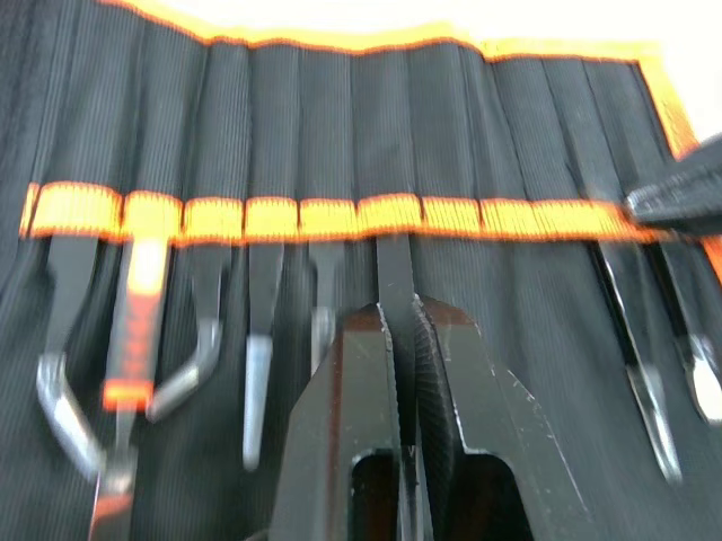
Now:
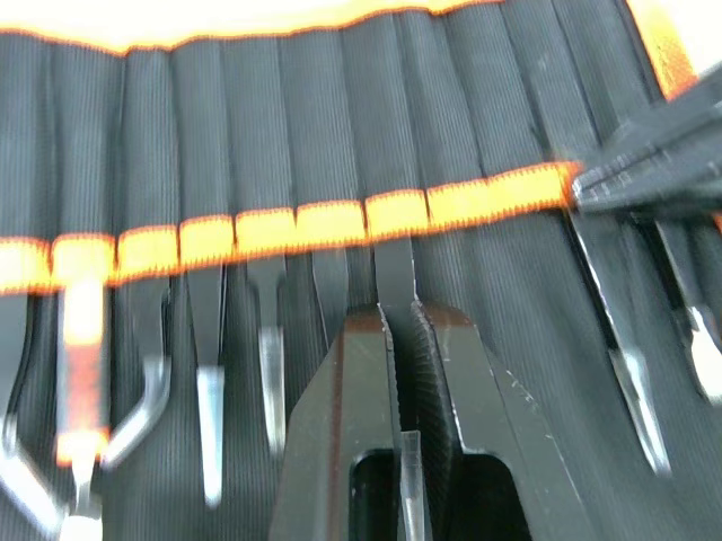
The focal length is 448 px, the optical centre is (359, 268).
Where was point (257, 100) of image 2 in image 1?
[328, 104]
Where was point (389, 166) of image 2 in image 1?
[444, 178]
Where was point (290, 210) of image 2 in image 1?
[352, 203]
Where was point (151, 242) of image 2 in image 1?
[218, 212]
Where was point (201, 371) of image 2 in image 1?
[251, 339]
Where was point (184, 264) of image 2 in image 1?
[247, 237]
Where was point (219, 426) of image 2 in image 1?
[265, 392]
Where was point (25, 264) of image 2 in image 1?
[100, 211]
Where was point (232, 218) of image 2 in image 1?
[298, 202]
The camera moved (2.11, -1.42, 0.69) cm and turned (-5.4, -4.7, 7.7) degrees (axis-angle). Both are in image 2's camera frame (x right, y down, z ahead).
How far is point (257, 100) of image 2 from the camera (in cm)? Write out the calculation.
Match in image 1: (328, 104)
Lens distortion: small
With the camera's turn undone = (328, 104) rotated by (5.4, 4.7, -7.7) degrees = (339, 59)
Parallax in x = 339 - 257 = 82 px
Pixels from centre = 339 - 359 = -20 px
Depth = (focal length * move right - pixels from centre * move ahead) / parallax = (448 * 2.11 - (-20) * 0.69) / 82 = (945.28 - (-13.8)) / 82 = 959.08 / 82 = 11.7 cm
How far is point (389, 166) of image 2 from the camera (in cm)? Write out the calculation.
Match in image 1: (444, 178)
Lens distortion: small
With the camera's turn undone = (444, 178) rotated by (5.4, 4.7, -7.7) degrees = (469, 117)
Parallax in x = 469 - 389 = 80 px
Pixels from centre = 469 - 359 = 110 px
Depth = (focal length * move right - pixels from centre * move ahead) / parallax = (448 * 2.11 - 110 * 0.69) / 80 = (945.28 - 75.9) / 80 = 869.38 / 80 = 10.9 cm
